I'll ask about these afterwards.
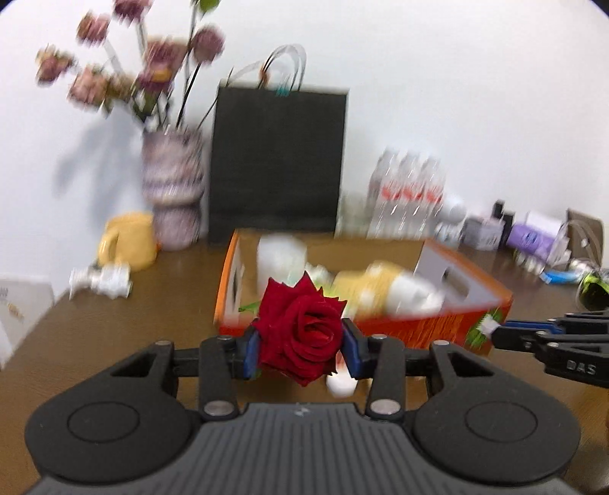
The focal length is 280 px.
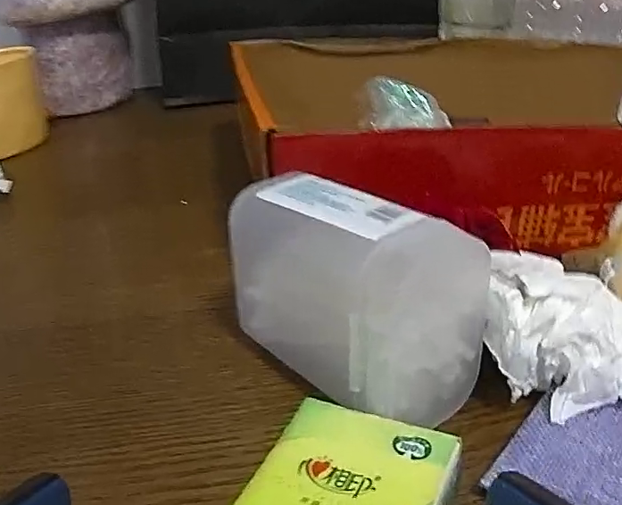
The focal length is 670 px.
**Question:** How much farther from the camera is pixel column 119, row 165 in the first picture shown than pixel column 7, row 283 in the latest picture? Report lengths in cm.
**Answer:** 24.7 centimeters

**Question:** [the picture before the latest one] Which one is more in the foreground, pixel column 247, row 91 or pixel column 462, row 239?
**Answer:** pixel column 247, row 91

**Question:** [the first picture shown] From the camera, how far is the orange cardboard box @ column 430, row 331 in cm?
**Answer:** approx. 26.0 centimeters

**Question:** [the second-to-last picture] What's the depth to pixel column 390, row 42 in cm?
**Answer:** approx. 54.3 centimeters

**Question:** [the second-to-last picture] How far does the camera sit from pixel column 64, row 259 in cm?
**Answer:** approx. 60.1 centimeters

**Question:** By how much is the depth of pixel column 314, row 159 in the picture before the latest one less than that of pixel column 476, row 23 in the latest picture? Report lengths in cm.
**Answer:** 14.4 centimeters

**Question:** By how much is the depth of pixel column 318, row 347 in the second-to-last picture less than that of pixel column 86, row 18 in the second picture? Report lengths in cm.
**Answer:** 42.0 centimeters

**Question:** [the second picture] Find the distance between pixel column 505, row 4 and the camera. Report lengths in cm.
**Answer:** approx. 67.9 centimeters

